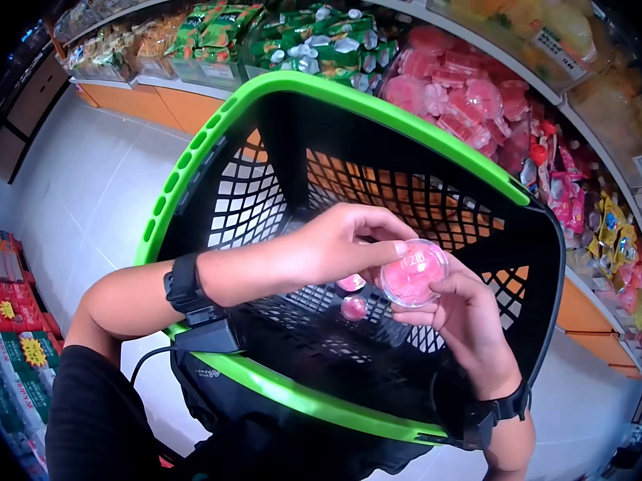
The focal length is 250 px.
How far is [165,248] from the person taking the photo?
0.273 metres

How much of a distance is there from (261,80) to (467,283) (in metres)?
0.344

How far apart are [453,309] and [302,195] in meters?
0.448

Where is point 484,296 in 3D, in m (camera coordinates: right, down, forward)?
(0.141, 0.048, 0.175)

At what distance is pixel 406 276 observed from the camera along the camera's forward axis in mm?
231

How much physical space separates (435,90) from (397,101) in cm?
8.0

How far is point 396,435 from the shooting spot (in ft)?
0.656

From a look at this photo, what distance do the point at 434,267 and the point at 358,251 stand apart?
9.1cm

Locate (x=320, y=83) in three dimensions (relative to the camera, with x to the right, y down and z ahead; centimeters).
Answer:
(-0.2, -20.8, 27.8)

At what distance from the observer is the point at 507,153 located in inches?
12.69

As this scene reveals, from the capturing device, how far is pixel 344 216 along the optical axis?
20.8 cm

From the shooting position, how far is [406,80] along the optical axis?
0.296 metres

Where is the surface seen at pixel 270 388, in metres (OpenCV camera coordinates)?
(-0.051, 0.148, 0.212)

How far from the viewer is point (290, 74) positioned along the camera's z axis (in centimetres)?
27.5

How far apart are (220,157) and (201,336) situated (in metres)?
0.242

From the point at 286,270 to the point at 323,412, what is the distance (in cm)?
15.5

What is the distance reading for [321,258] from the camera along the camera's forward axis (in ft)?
0.619

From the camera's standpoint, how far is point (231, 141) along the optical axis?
0.319 metres
